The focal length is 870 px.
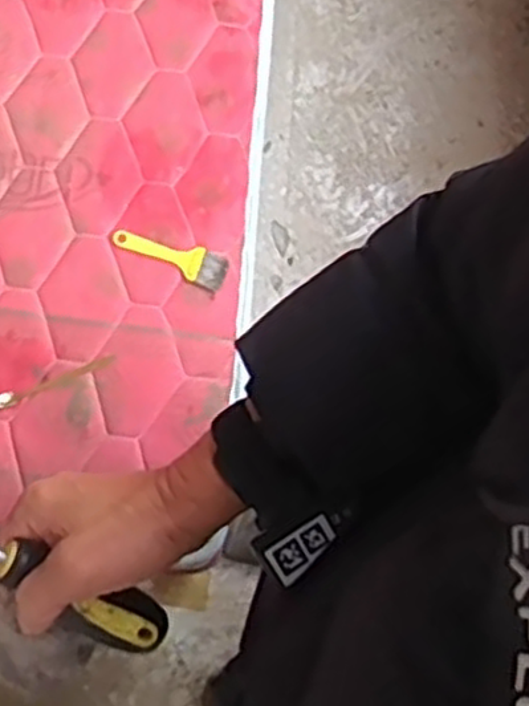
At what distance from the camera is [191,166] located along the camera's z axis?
1050mm

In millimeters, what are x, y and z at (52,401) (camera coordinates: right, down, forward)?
(-235, 52, 957)

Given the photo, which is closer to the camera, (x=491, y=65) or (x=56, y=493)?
(x=56, y=493)

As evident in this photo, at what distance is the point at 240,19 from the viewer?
1.091m

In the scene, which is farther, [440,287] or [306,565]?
[306,565]

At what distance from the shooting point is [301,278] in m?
1.542

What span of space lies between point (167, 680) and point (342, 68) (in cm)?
111.1

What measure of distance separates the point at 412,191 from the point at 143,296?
2.455 ft

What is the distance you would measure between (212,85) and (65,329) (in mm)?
362

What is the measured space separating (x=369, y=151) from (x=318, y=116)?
114mm

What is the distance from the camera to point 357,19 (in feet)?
5.466

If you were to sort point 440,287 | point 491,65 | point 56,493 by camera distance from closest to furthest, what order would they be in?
1. point 440,287
2. point 56,493
3. point 491,65

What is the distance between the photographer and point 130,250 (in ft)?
3.299

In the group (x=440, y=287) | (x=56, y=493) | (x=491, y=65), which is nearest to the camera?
(x=440, y=287)

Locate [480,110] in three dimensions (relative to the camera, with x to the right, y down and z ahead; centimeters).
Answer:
(41.0, -46.6, 167.7)

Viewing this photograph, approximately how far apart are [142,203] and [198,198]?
0.070 m

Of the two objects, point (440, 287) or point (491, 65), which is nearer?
point (440, 287)

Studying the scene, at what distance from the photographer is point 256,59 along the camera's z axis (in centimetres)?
108.7

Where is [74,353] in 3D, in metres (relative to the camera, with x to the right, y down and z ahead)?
(-0.215, -0.001, 0.977)

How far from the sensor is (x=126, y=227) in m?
1.013

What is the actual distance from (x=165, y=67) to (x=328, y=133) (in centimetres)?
58.9

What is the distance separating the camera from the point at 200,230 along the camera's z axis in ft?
3.374

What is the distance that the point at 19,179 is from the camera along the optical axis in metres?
1.007
